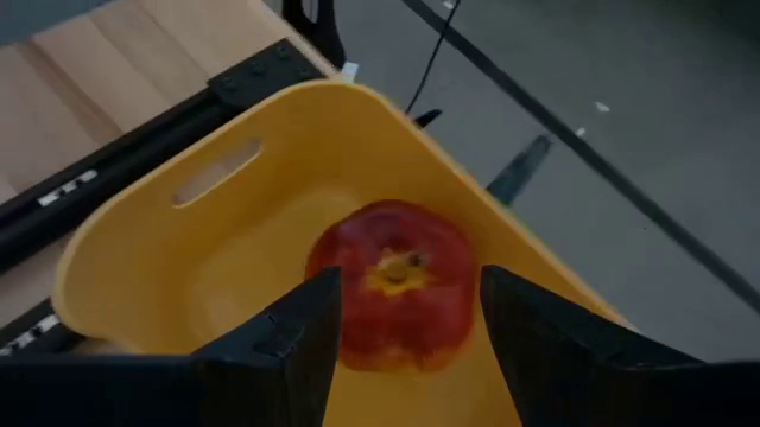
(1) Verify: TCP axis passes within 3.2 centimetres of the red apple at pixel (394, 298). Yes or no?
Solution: yes
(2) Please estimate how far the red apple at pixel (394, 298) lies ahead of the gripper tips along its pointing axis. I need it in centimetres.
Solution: 2.4 centimetres
